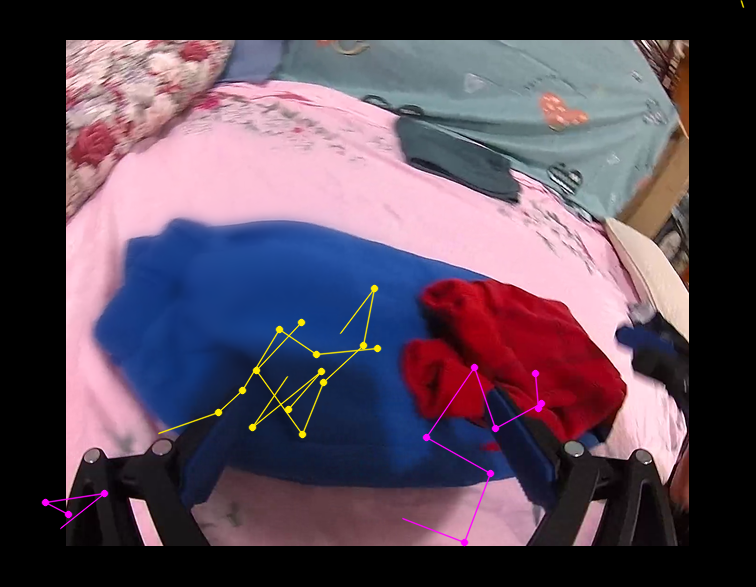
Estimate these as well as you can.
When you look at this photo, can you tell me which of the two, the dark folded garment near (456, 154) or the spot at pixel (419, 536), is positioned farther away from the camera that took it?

The dark folded garment near (456, 154).

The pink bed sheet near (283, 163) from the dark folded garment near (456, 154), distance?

Approximately 33.5cm.

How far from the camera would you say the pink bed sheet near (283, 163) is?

Approximately 31.9cm.

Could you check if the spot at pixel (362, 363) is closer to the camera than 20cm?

Yes.

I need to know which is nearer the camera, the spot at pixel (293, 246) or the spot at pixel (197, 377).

The spot at pixel (197, 377).

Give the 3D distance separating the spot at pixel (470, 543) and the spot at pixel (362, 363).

Approximately 13.0cm.

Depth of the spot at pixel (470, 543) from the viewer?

Approximately 11.4cm.

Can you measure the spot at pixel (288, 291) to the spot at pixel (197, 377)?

Approximately 6.7cm.

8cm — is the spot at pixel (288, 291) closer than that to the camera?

No.

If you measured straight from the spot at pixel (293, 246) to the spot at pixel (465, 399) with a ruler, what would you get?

Approximately 13.5cm.

